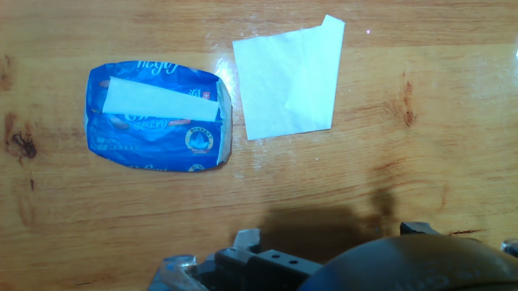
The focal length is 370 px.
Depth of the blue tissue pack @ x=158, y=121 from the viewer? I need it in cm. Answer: 38.5 cm
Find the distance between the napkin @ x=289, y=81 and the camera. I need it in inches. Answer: 16.6 in
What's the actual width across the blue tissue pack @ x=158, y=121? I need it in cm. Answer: 15.1 cm
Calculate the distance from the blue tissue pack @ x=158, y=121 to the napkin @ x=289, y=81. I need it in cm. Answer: 15.3 cm
